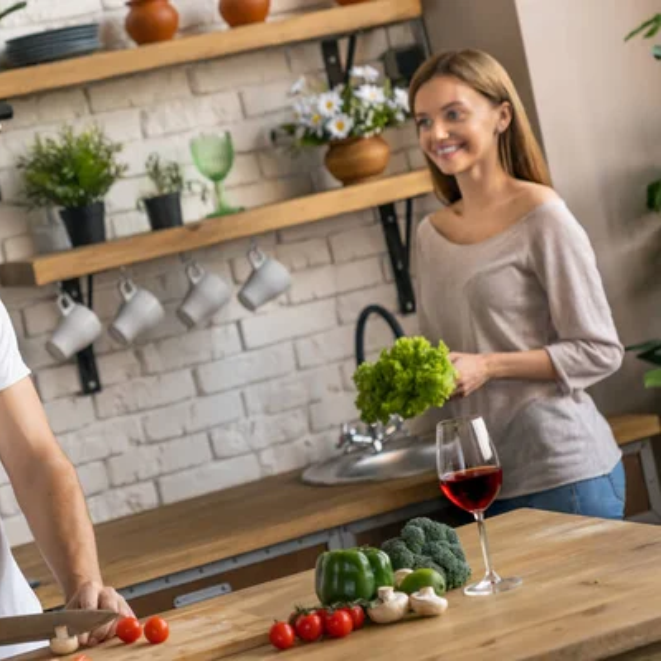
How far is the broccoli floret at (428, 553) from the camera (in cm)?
217.6
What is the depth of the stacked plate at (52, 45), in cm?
389.8
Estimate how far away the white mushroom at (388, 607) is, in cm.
203.3
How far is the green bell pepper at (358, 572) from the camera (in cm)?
207.6
